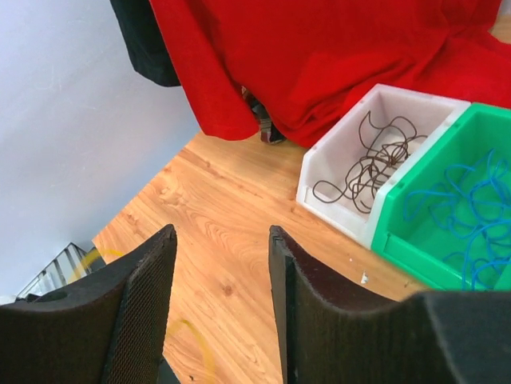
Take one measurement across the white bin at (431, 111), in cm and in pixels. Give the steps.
Physical span ≈ 18.6 cm
Opposite edges: (324, 220), (414, 91)
Span in the image = √((414 − 324)² + (220 − 91)²) = 157 px
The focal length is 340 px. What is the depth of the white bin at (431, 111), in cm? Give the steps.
Depth = focal length × physical span ÷ span in the image = 340 × 18.6 ÷ 157 = 40.3 cm
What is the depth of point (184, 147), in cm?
73.5
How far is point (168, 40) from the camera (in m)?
0.370
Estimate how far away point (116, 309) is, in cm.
7.6
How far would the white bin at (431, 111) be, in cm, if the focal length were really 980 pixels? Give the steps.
Depth = focal length × physical span ÷ span in the image = 980 × 18.6 ÷ 157 = 116.1 cm
